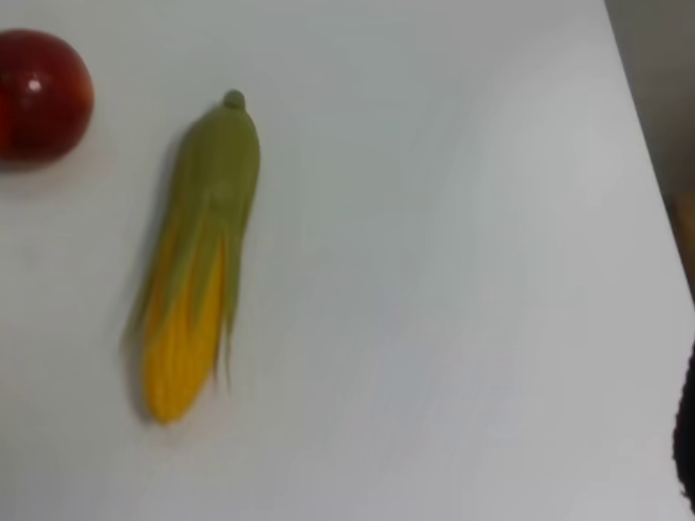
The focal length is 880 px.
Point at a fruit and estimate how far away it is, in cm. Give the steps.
Pixel: (21, 94)
Edges: (21, 30), (21, 160)
Span in pixels = 160 - 30 = 130 px
Actual span ≈ 7.2 cm
Distance = focal length · actual span / span in pixels = 880 · 7.2 / 130 = 48.7 cm
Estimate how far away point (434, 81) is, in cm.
58.8
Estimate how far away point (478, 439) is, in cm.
46.4
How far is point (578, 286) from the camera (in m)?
0.514
